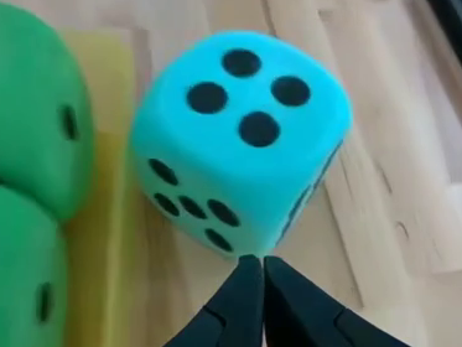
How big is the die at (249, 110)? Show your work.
Physical size: about 10.4 cm
Opposite edges: (176, 223), (292, 46)
Size in pixels = sqrt((292 - 176)^2 + (223 - 46)^2) = 212 px
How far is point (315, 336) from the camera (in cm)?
6.5
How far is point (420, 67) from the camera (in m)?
0.307
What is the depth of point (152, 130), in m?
0.167
